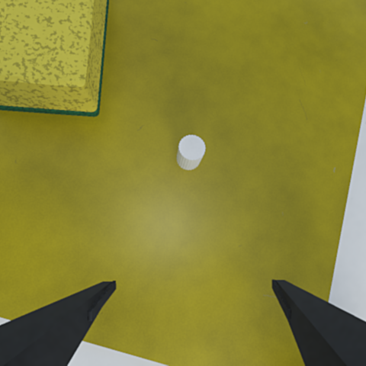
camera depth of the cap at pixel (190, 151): 16.2cm
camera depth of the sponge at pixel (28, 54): 15.1cm
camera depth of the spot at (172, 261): 16.9cm
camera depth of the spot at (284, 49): 21.3cm
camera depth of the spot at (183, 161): 17.0cm
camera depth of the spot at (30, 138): 18.0cm
